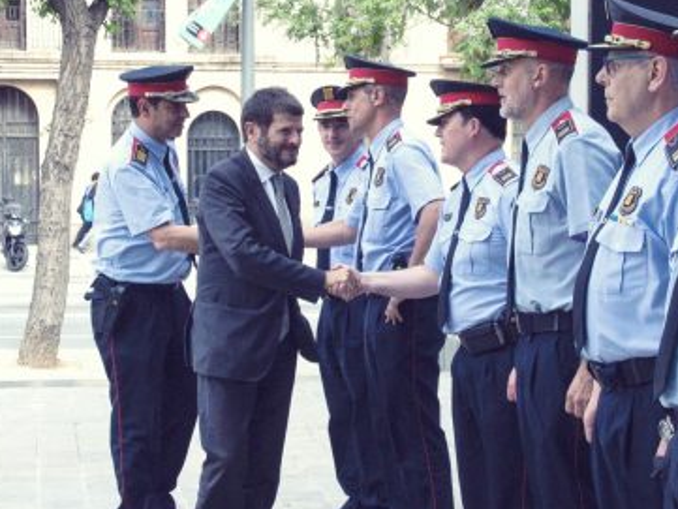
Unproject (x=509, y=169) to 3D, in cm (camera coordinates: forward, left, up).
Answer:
(624, -57, 28)

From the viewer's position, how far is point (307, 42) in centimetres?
4186

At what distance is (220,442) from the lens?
659 cm

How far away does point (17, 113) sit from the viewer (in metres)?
41.7

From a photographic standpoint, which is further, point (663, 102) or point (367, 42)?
point (367, 42)

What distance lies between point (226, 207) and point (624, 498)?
228 cm

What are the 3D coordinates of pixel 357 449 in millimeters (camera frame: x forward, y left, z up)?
(7950, -81, -840)

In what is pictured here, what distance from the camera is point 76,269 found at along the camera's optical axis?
30.9m

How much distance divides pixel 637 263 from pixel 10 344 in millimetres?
13986

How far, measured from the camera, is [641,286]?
4.91 m

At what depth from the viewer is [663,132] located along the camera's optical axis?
500cm

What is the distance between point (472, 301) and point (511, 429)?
1.48ft

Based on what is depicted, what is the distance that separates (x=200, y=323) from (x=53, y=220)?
852 centimetres

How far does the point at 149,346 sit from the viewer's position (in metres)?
7.68

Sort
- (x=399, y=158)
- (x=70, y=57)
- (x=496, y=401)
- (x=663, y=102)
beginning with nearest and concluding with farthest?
(x=663, y=102)
(x=496, y=401)
(x=399, y=158)
(x=70, y=57)

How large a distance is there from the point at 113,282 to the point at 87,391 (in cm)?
492

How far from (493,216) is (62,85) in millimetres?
9507

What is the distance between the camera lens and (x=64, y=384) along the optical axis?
42.5ft

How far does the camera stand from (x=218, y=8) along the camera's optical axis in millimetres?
15604

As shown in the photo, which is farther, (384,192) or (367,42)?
(367,42)

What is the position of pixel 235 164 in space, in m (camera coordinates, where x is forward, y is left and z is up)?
(6.69, 0.37, 0.32)

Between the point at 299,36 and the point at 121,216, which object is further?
the point at 299,36

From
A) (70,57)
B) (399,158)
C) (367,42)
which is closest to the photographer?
(399,158)
